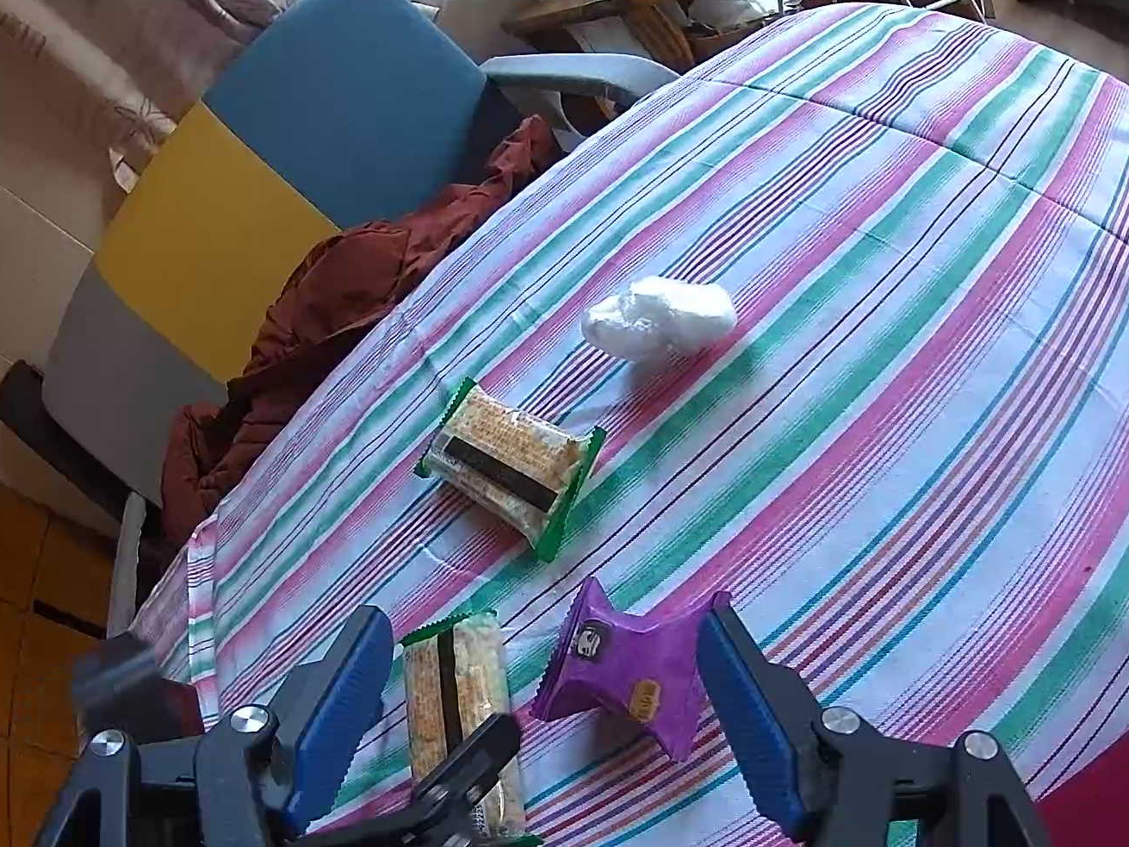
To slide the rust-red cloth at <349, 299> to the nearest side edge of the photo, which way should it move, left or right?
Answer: Left.
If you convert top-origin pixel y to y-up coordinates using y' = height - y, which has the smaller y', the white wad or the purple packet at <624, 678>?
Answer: The purple packet.
